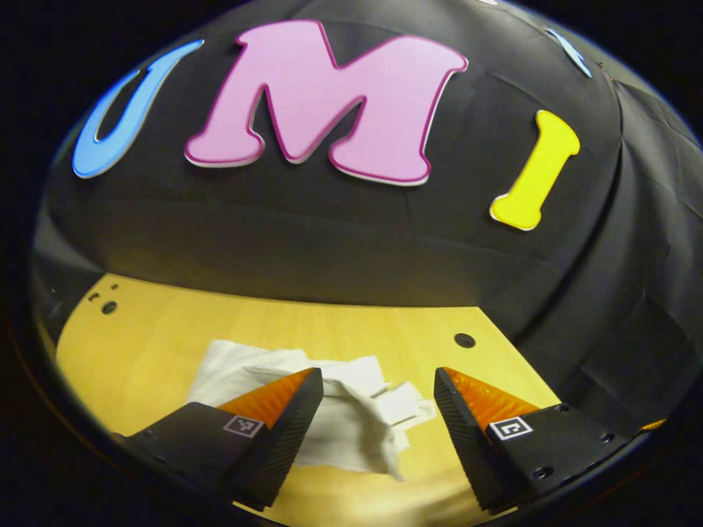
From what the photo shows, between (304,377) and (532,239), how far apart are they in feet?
1.70

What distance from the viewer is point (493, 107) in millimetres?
230

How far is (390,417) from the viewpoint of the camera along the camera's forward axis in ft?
0.86

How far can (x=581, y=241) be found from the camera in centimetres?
41.1

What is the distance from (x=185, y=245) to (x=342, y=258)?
0.922ft

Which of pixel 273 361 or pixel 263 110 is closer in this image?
pixel 263 110

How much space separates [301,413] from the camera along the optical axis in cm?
9.2

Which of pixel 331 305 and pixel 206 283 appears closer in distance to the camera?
pixel 206 283

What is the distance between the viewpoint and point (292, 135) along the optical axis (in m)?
0.24

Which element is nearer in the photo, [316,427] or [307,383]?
[307,383]

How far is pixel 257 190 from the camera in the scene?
0.29 meters

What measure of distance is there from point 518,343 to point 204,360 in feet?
3.00

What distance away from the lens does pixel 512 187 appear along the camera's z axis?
12.47 inches

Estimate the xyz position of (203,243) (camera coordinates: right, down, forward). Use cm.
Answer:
(-24.7, -3.8, 33.3)

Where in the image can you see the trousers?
(324, 409)

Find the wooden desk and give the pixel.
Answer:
(155,344)

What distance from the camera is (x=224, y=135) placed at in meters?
0.22

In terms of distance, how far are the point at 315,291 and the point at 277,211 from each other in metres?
0.19

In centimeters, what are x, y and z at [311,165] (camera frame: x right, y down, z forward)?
(-5.4, -14.1, 27.4)
